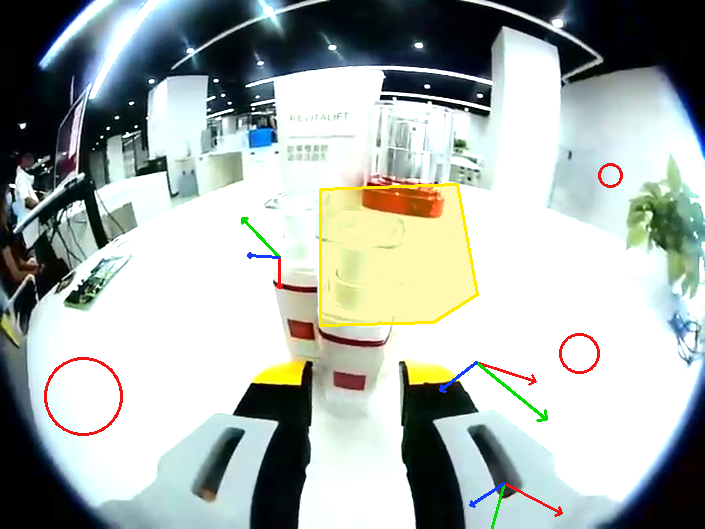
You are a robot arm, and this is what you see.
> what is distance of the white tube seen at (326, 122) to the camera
99 mm
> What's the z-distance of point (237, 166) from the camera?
3273 mm
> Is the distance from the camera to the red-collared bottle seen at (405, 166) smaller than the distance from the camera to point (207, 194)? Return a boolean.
true
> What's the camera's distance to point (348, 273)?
80 mm
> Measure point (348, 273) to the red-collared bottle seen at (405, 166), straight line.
52 mm
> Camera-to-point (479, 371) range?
148 mm
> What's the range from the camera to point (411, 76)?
3997 mm
